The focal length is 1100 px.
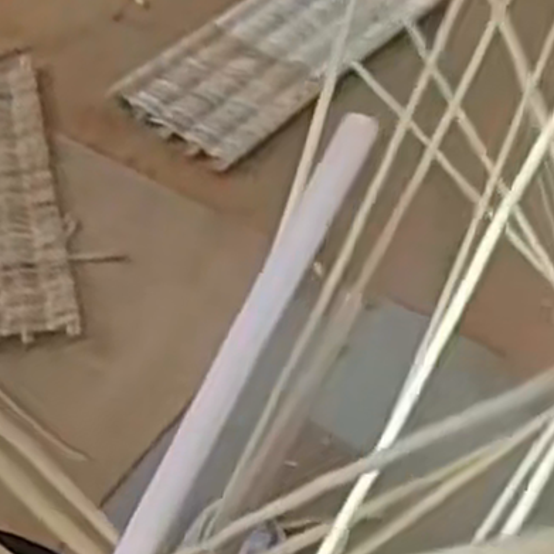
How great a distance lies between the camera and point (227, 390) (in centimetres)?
41.6

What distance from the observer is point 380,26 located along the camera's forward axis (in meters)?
1.55

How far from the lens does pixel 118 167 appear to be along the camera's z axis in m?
1.30

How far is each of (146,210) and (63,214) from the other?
0.10 m

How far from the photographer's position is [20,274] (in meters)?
1.18

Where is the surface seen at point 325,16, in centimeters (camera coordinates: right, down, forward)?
(6.0, -34.8, 155.4)

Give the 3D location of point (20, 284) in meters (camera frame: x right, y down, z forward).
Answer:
(-0.275, 0.007, 1.162)

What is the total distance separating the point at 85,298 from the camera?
1.15 meters

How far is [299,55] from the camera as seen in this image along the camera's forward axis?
60.05 inches

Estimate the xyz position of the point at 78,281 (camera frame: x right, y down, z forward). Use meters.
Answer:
(-0.213, 0.004, 1.170)

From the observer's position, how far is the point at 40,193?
1.25 metres

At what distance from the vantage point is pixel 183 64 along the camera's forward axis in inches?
56.65

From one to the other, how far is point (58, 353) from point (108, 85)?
44.5 centimetres

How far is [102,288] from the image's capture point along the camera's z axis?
1.17m
